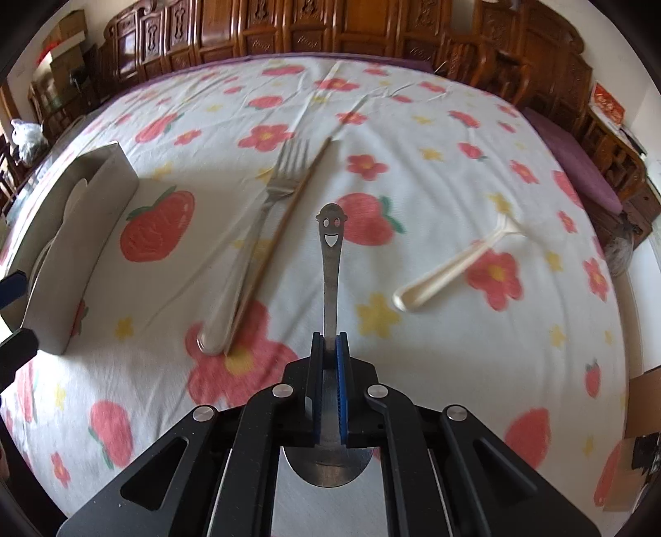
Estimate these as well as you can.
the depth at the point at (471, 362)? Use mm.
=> Depth: 130 millimeters.
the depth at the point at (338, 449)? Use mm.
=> Depth: 86 millimeters.
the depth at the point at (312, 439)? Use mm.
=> Depth: 66 millimeters.
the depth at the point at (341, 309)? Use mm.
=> Depth: 145 millimeters.
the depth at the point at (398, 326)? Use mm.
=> Depth: 141 millimeters.
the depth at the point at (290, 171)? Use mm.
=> Depth: 199 millimeters.
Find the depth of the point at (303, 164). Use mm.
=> The point at (303, 164) sits about 204 millimeters away.
